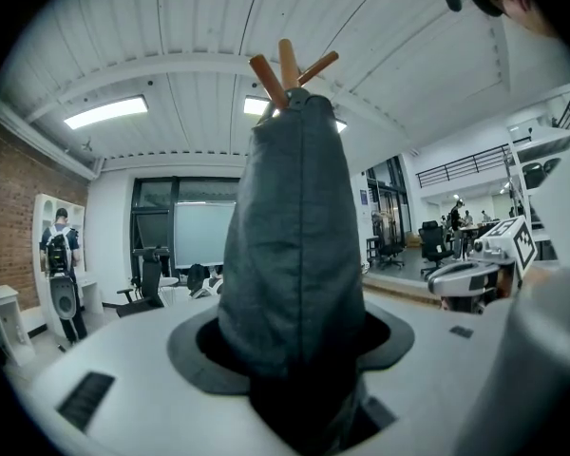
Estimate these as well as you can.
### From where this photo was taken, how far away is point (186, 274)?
244.9 cm.

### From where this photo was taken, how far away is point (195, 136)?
172.2 cm.

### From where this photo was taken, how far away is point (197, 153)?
214.9 cm.

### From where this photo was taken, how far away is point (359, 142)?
206.4 cm.

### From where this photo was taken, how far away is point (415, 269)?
237.0 cm.

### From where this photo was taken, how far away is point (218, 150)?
219.1 cm.

